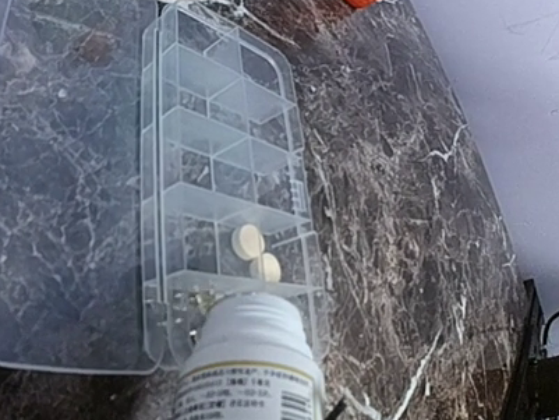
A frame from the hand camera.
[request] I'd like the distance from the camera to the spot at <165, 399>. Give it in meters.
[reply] Approximately 0.127 m.
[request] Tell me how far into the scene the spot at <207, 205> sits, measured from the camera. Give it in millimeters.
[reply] Approximately 140 mm.
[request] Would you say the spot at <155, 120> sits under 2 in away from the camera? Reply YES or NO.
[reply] NO.
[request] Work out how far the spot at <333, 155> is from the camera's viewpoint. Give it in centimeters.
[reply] Approximately 24.8 cm.
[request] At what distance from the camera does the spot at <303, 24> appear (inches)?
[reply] Approximately 10.8 in.
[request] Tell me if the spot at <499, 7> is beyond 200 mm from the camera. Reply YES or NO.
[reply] YES.
